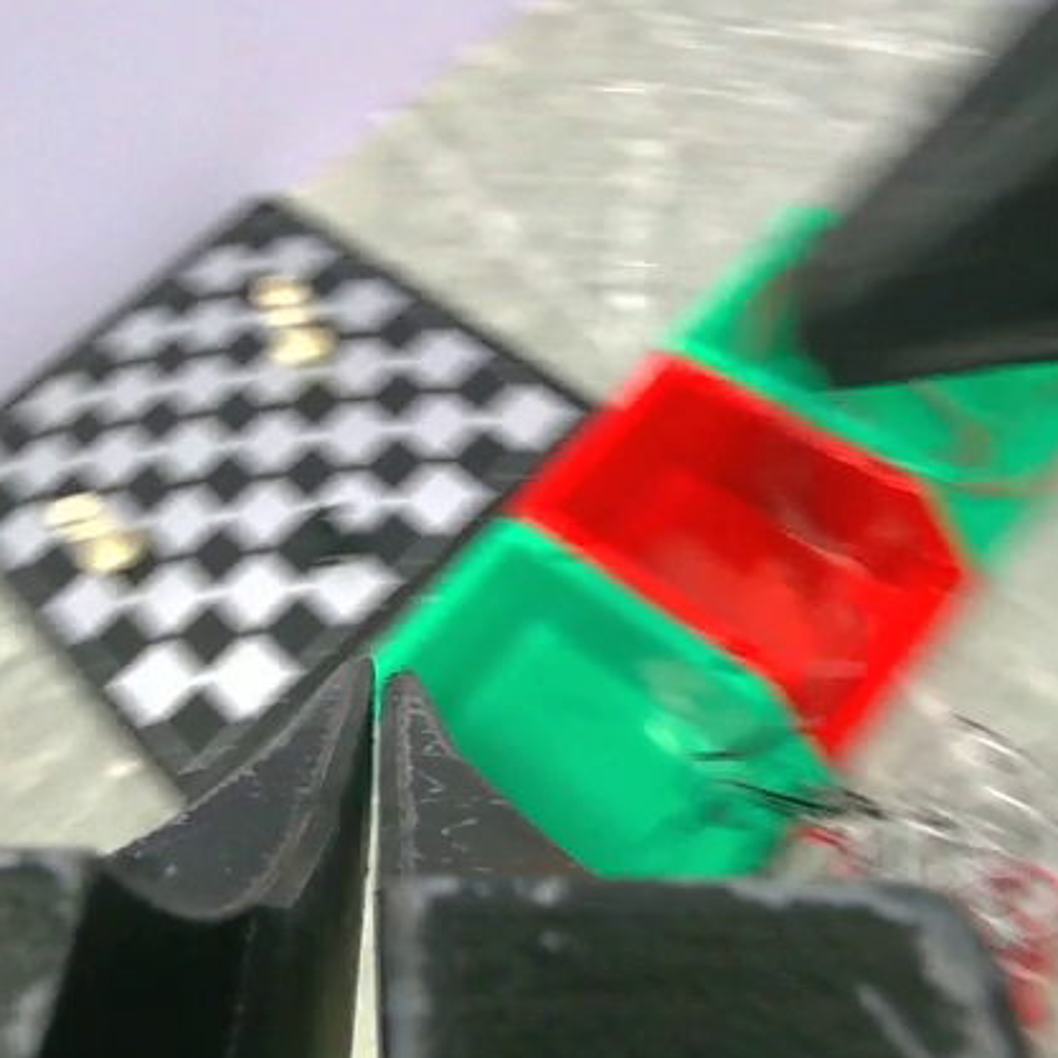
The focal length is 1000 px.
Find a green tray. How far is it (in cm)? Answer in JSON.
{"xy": [577, 696], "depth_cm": 50.3}
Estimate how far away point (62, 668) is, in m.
0.548
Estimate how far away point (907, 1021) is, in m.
0.031
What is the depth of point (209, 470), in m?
0.593
